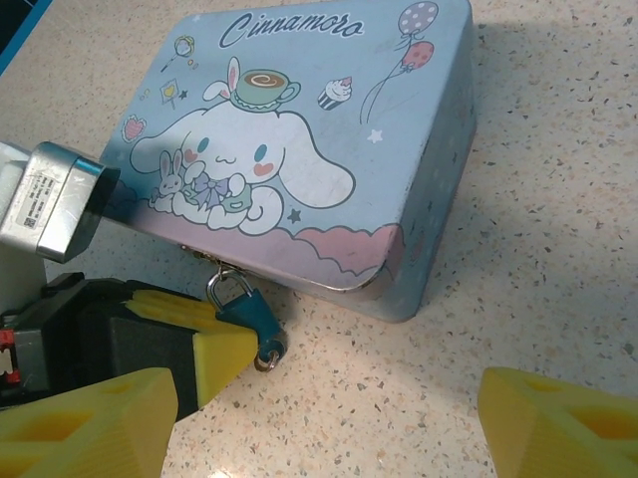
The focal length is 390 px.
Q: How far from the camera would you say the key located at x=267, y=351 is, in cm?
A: Along the camera's viewing axis, the key located at x=267, y=351 is 20.1 centimeters out.
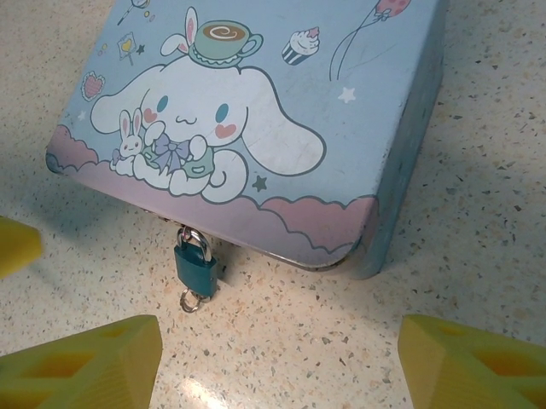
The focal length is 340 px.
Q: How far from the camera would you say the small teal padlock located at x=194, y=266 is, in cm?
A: Along the camera's viewing axis, the small teal padlock located at x=194, y=266 is 17.1 centimeters out.
